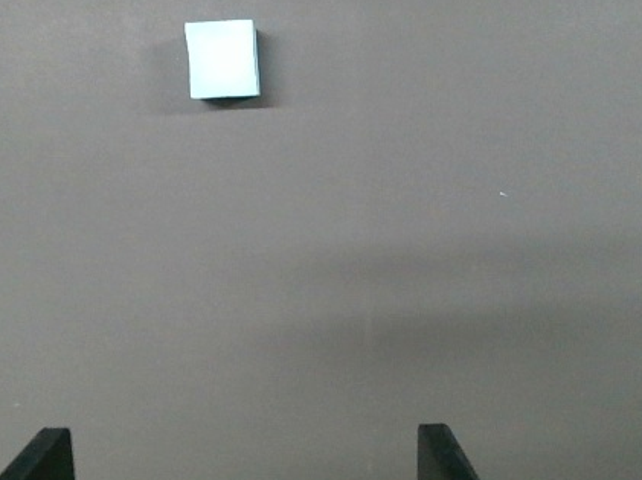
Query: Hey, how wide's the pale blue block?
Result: 2.2 inches
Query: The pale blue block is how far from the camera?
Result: 19.6 inches
